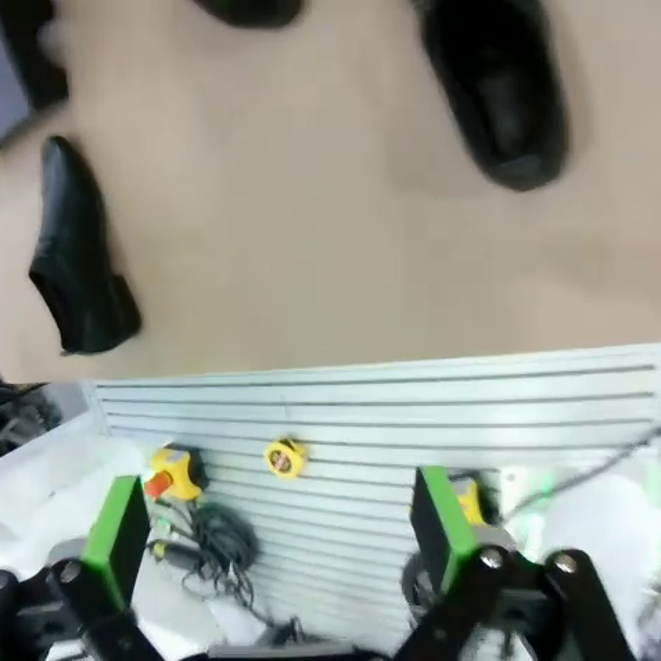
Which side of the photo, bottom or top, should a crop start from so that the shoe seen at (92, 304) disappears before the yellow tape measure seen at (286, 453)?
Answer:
top
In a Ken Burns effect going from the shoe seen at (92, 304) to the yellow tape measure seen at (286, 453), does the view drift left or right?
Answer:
right
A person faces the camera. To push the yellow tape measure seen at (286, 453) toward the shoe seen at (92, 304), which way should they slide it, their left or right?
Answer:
right
